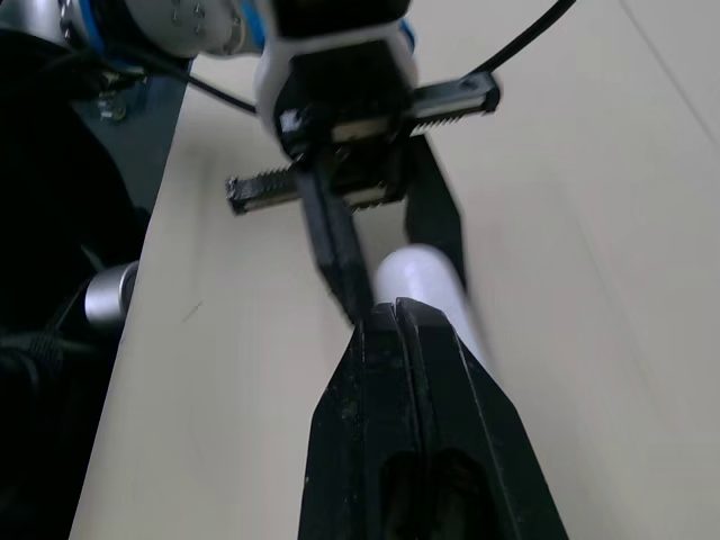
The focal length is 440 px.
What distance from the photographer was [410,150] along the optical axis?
15.7 centimetres

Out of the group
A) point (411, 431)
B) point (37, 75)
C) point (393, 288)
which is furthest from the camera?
point (37, 75)

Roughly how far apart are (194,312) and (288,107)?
0.167 m

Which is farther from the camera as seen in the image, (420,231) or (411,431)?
(420,231)

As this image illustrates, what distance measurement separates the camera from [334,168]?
0.148 meters

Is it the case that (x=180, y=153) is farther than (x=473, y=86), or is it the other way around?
(x=180, y=153)

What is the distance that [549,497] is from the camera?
2.17 inches

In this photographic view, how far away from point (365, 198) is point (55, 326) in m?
0.311

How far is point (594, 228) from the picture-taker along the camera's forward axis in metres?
0.269

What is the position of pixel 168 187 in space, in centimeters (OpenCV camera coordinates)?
(-14.5, -6.3, 32.7)

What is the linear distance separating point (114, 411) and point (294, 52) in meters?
0.220

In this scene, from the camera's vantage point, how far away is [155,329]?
0.272 meters

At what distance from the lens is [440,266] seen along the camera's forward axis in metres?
0.130

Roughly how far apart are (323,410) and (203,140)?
12.93 inches

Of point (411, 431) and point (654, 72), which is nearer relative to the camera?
point (411, 431)

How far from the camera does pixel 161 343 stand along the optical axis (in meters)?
0.266

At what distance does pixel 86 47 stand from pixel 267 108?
15.8 cm

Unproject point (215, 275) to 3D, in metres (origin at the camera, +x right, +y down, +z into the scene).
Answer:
(-0.095, 0.002, 0.285)

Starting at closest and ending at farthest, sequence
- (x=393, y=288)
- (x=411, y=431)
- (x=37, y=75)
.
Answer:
(x=411, y=431)
(x=393, y=288)
(x=37, y=75)

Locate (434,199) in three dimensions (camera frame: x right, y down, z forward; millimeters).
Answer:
(25, -24, 149)

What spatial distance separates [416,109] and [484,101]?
2.4 centimetres

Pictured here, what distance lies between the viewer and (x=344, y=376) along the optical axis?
68 millimetres

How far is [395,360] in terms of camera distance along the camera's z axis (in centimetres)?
7.0
